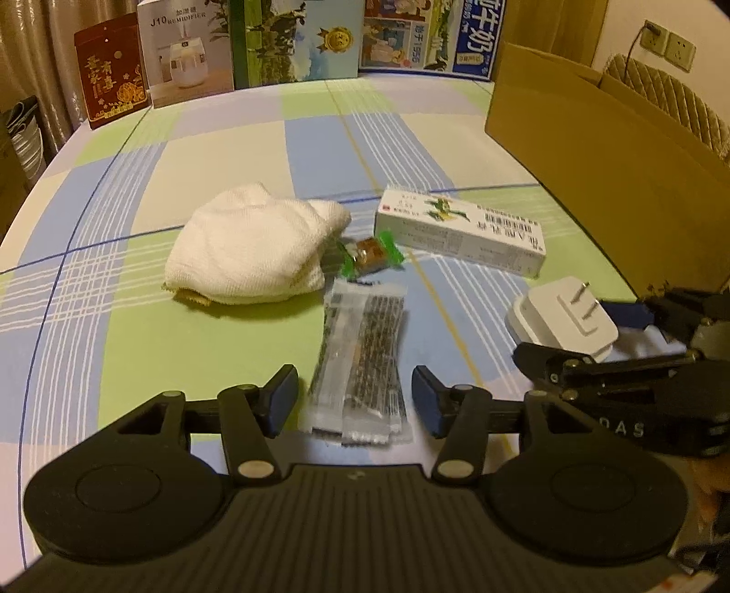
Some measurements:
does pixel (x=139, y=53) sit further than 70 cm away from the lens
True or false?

false

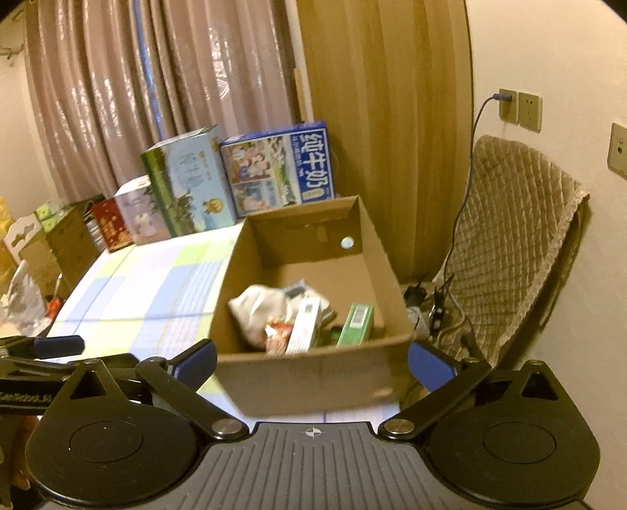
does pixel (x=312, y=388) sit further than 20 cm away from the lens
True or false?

true

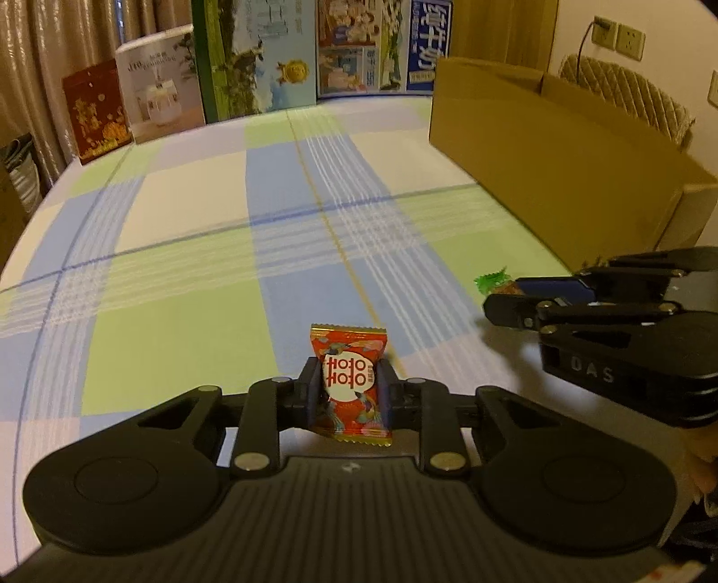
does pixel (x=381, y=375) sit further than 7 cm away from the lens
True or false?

true

